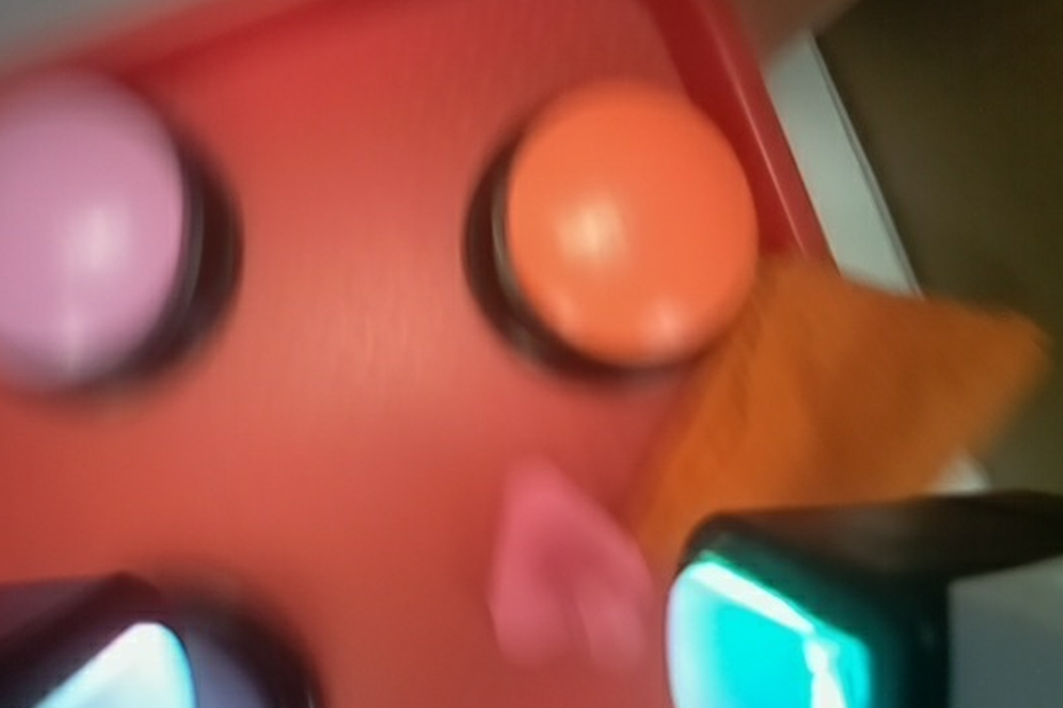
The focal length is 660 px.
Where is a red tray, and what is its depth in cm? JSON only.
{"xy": [322, 460], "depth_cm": 20.4}
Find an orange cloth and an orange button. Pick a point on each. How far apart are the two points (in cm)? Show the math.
Orange cloth: pixel (843, 390), depth ≈ 19.5 cm
Orange button: pixel (632, 231), depth ≈ 17.9 cm
Difference across the image ≈ 8.3 cm
Depth difference = 19.5 - 17.9 = 1.6 cm
Total distance = √(difference across the image² + depth difference²) = √(8.3² + 1.6²) = 8.5 cm
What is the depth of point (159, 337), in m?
0.181
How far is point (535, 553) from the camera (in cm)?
19.9
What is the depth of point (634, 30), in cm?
22.2
